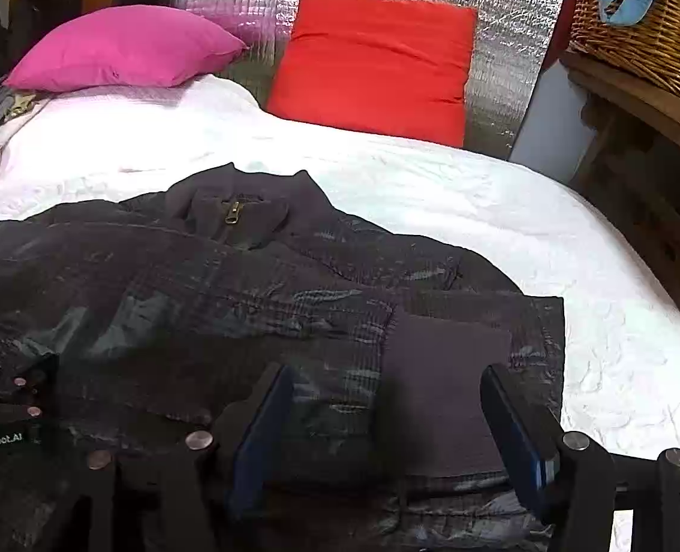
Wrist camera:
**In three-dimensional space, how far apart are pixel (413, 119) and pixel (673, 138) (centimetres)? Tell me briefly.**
Straight line: 45.9 cm.

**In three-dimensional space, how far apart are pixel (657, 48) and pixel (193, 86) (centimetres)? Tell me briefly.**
Straight line: 74.0 cm.

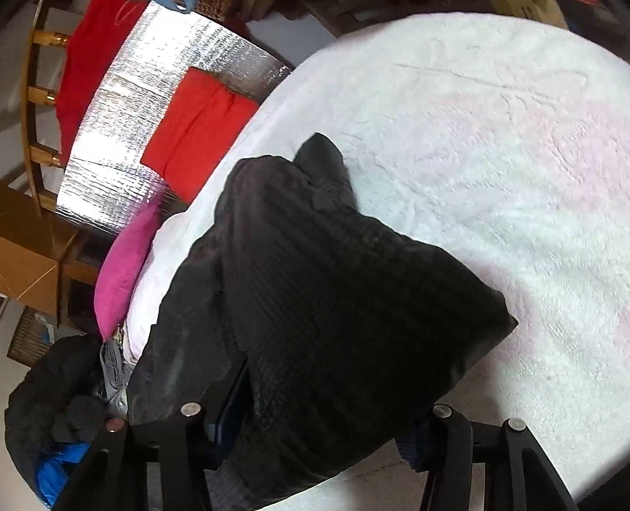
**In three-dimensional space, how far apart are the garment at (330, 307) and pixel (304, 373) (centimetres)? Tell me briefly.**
Straight line: 2.6 cm.

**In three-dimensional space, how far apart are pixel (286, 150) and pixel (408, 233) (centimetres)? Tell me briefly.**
Straight line: 22.5 cm.

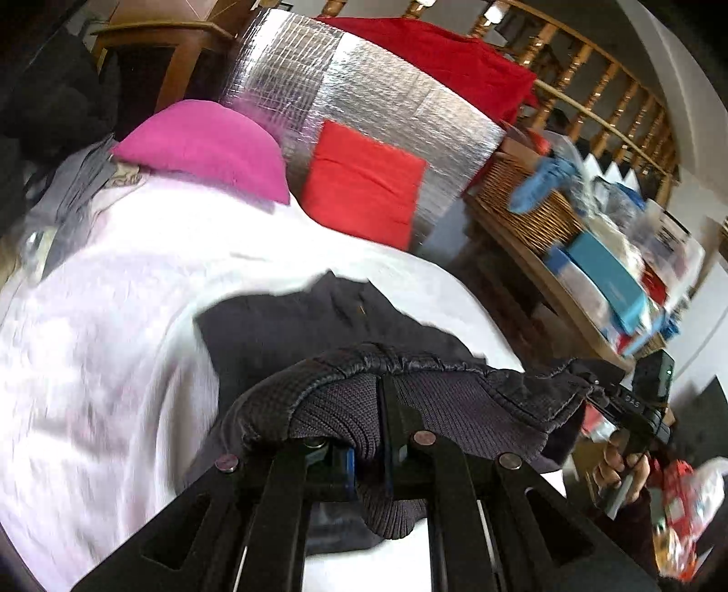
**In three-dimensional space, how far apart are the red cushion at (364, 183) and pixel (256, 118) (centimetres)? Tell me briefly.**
Straight line: 44.9 cm.

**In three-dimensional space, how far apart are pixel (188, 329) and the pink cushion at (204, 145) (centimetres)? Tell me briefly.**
Straight line: 37.0 cm.

